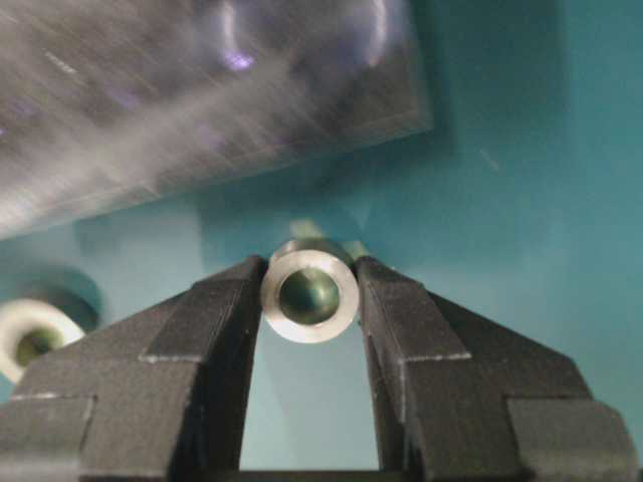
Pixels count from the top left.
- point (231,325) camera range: 0.116 m.
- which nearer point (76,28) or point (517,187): Point (76,28).
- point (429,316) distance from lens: 0.108 m.
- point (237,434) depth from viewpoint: 0.133 m.
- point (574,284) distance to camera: 0.178 m.
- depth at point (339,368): 0.184 m.
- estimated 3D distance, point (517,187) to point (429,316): 0.074 m.
